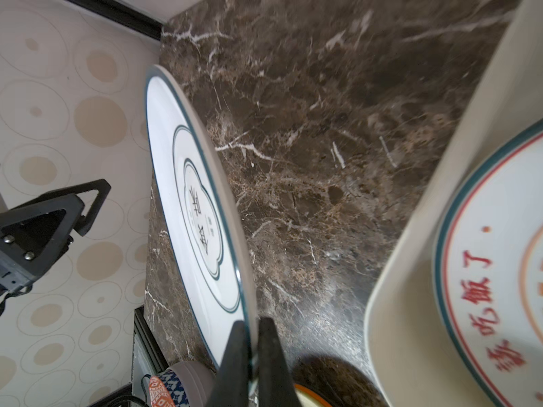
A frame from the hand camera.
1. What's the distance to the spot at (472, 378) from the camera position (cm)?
15.8 cm
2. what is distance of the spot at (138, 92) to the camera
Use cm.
53.7 cm
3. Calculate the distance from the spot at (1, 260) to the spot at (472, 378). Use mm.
382 mm
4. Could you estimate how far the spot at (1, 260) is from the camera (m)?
0.190 m
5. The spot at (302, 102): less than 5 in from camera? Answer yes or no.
No
